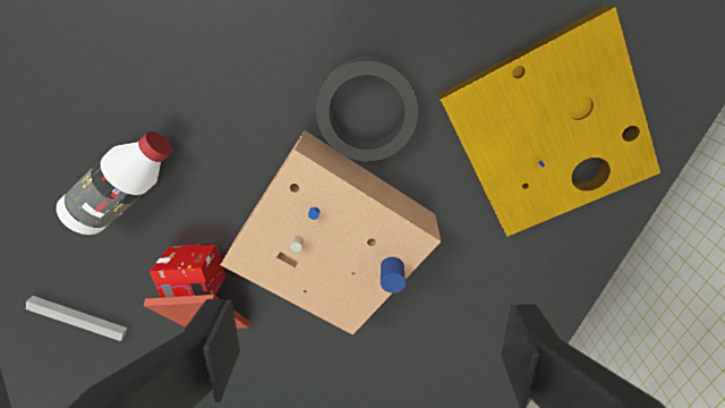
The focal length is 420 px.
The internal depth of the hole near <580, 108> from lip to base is 0.4 cm.
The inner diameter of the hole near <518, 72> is 1.2 cm.
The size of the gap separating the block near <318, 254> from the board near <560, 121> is 6.3 cm.
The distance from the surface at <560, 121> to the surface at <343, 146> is 21.8 cm.
